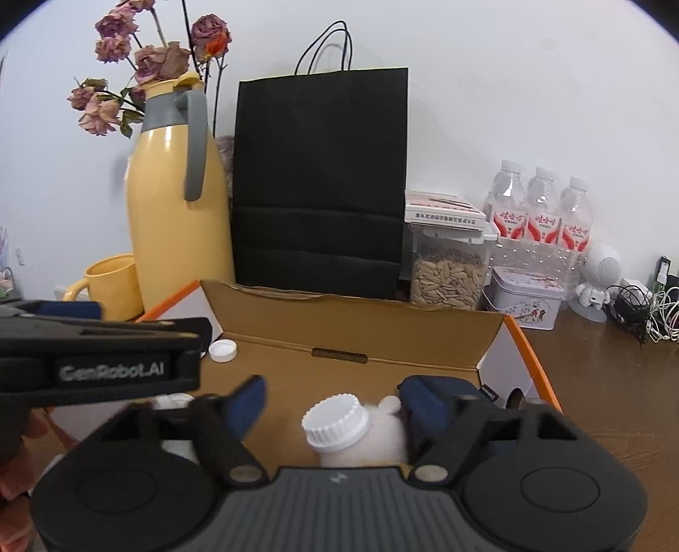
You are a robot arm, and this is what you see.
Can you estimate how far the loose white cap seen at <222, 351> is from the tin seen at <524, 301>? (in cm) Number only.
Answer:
38.0
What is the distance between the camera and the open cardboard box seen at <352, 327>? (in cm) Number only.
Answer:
31.0
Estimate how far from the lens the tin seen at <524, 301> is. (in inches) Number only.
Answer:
14.8
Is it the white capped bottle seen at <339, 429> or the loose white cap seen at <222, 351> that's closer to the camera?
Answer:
white capped bottle
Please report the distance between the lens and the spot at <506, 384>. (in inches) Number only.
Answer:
9.1
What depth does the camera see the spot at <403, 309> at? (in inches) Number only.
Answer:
11.4
